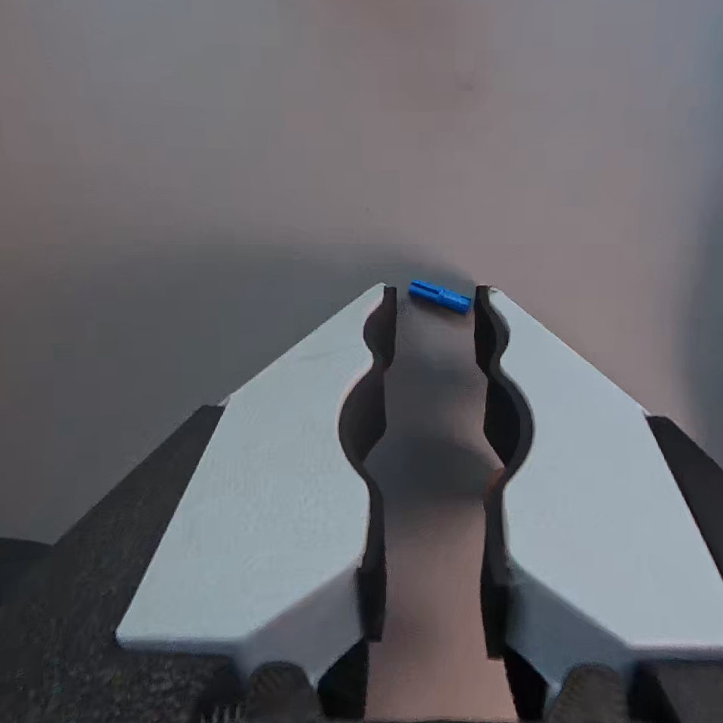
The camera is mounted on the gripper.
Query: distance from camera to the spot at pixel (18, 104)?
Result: 0.164 m
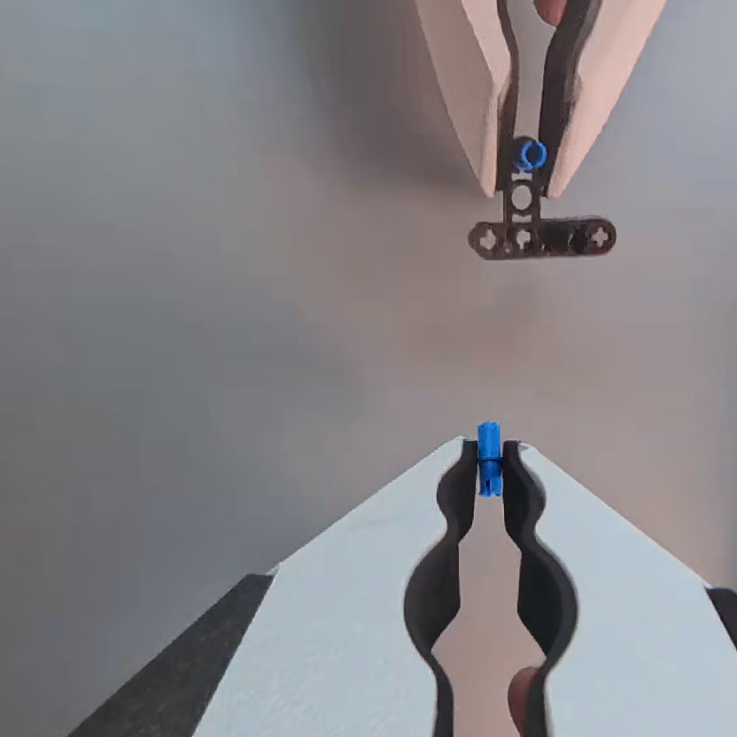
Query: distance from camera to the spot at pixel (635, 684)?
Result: 0.070 m
